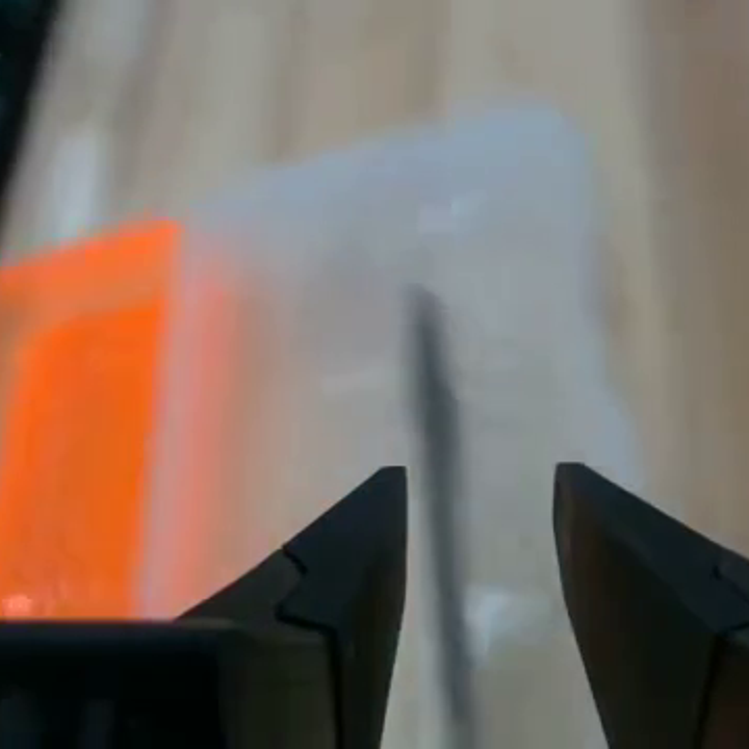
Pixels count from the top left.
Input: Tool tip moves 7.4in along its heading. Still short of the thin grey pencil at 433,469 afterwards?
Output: No
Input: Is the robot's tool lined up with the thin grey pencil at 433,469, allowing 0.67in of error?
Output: No
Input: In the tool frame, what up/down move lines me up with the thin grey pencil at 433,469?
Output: Down by 1.5in
